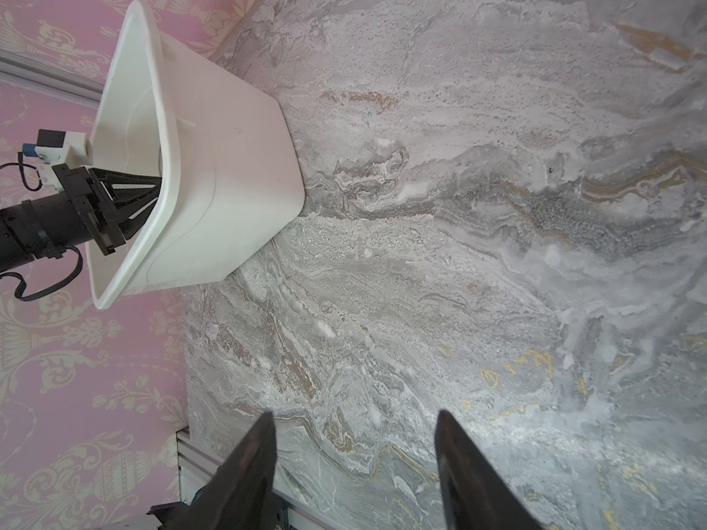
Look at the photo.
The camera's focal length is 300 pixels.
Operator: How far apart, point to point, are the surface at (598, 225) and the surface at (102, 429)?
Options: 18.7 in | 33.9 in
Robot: 33.9 in
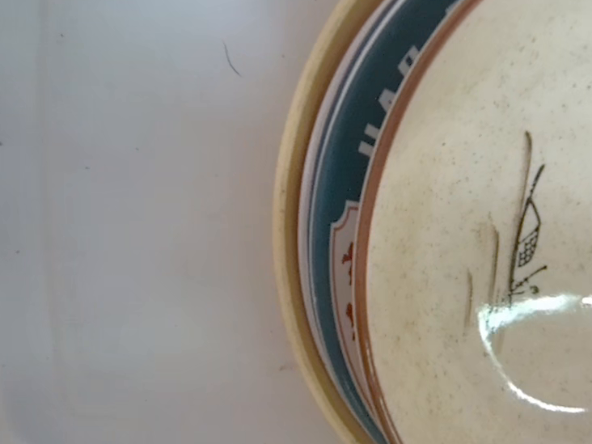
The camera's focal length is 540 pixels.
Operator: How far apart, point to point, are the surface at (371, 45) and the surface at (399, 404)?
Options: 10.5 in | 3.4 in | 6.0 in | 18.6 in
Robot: 3.4 in
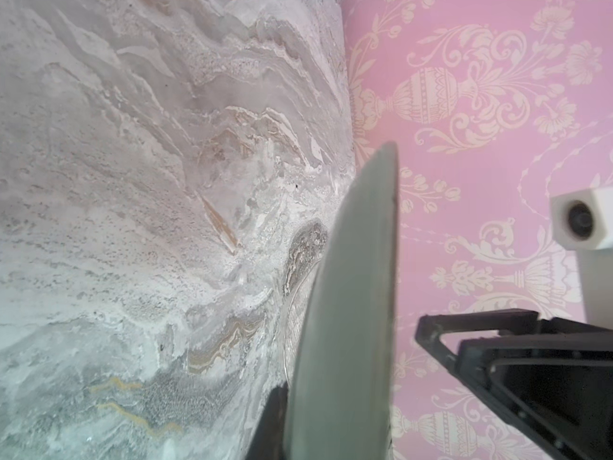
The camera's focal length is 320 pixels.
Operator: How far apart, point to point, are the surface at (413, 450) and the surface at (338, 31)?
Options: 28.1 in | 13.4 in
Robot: 28.1 in
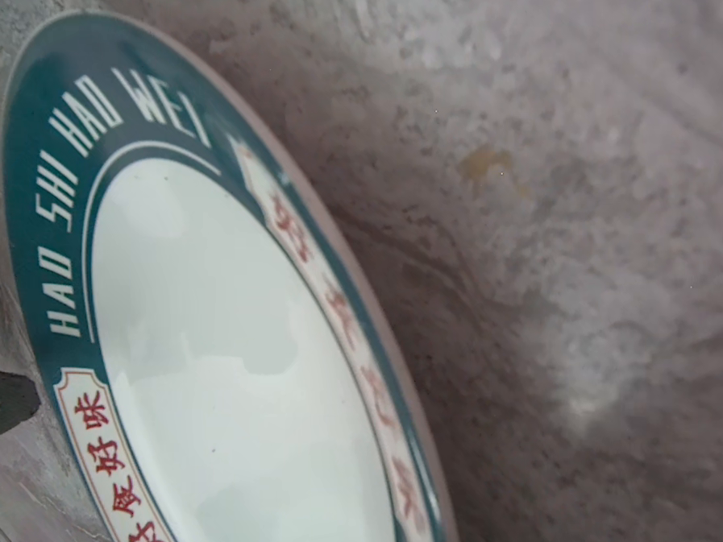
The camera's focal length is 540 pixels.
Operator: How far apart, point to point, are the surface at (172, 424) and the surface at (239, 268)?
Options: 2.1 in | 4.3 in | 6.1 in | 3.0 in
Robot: 3.0 in
